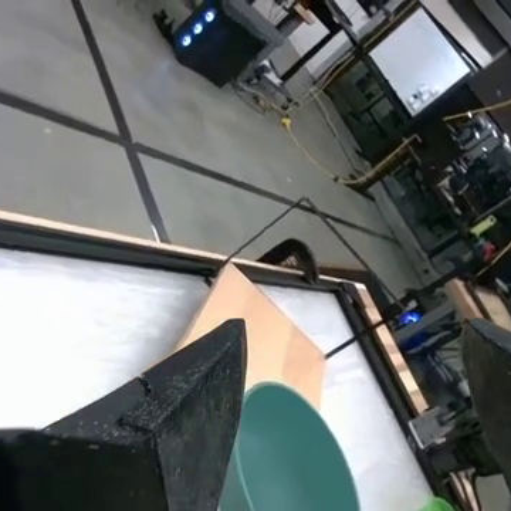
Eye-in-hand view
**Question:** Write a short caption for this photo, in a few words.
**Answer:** Robot gripper over a white tabletop in a workshop

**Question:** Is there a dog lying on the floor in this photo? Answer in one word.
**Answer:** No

**Question:** Euclidean distance, fingertips → the teal bowl @ (288, 447), in centimeters?
**Answer:** ~30.7 cm

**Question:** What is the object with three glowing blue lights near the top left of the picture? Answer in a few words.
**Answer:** A black computer tower

